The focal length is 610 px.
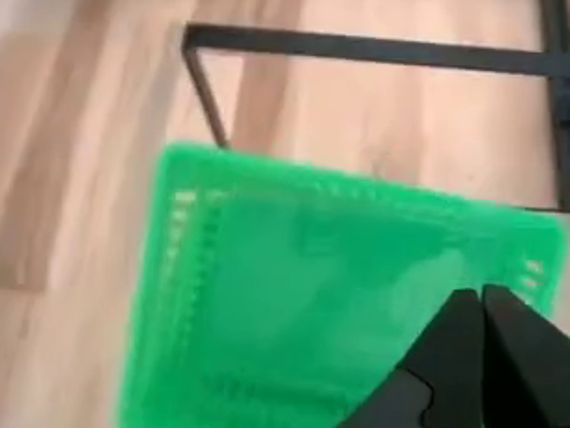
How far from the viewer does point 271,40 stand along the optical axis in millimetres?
234

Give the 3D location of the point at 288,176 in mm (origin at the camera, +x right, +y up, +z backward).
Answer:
(3, 14, -229)

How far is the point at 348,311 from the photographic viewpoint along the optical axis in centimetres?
28.0

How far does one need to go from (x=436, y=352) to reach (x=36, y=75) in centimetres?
44.9

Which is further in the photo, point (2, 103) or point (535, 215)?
point (2, 103)

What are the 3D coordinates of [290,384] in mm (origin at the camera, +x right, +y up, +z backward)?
(4, -77, -280)

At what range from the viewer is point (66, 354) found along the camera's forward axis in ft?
1.249

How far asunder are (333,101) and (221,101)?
3.10 inches

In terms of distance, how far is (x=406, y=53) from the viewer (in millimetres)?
226

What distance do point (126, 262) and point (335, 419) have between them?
0.613 ft

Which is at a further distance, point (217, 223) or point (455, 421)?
point (217, 223)

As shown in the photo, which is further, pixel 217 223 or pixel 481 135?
pixel 481 135

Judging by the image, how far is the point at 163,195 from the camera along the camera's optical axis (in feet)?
0.760

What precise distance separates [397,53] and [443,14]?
0.268 m

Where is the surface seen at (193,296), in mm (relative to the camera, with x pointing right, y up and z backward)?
(-38, -36, -278)

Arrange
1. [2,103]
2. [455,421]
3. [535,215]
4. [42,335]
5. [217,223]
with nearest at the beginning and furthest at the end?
[455,421]
[535,215]
[217,223]
[42,335]
[2,103]

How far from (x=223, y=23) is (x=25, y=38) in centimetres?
14.0

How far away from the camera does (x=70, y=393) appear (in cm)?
37.1

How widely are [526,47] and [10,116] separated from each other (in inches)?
14.76

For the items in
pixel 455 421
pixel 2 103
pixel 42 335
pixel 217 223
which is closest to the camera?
pixel 455 421

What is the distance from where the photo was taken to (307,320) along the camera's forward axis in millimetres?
281

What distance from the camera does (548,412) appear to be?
0.059m

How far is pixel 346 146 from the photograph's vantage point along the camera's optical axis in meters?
0.420
